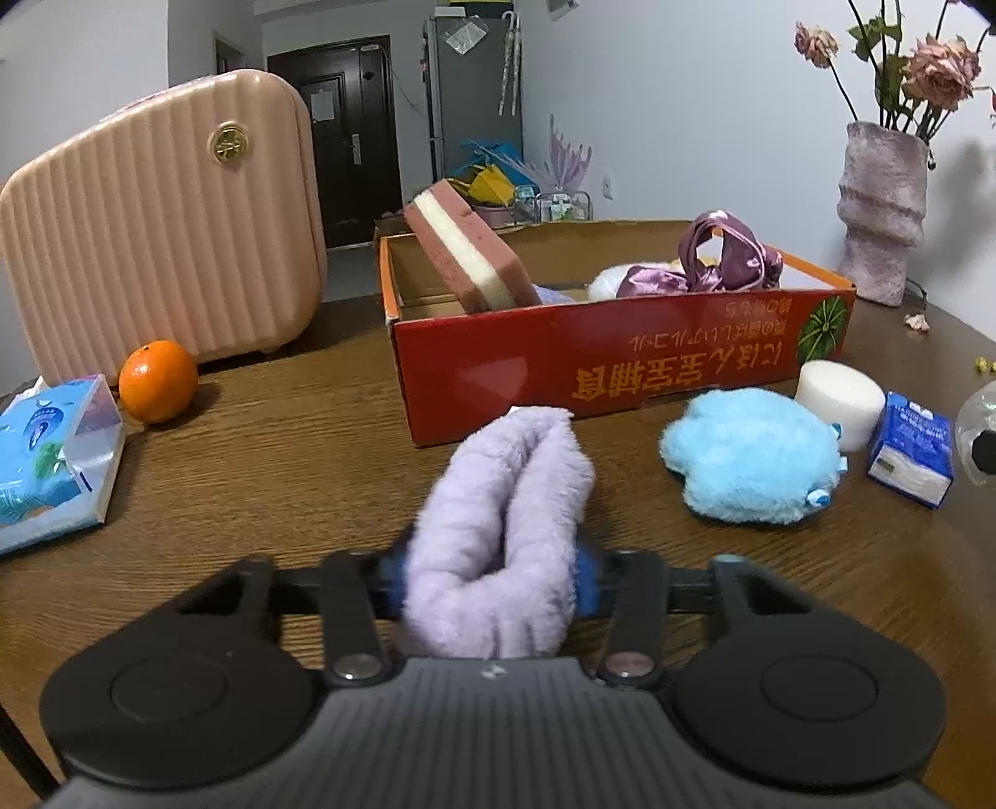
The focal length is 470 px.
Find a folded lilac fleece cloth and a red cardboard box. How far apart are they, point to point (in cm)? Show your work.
Folded lilac fleece cloth: pixel (498, 529), depth: about 12.5 cm
Red cardboard box: pixel (623, 355), depth: about 23.9 cm
Gap in the image plane: about 9.2 cm
Depth gap = 23.9 - 12.5 = 11.4 cm
Total distance = sqrt(gap in the image plane^2 + depth gap^2) = sqrt(9.2^2 + 11.4^2) = 14.6 cm
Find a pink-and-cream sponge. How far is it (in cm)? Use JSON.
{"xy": [467, 249], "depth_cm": 21.0}
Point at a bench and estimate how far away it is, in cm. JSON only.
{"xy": [299, 473], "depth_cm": 22.9}
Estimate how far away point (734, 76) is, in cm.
82.3
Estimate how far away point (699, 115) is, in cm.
101.6
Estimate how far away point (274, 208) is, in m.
0.287
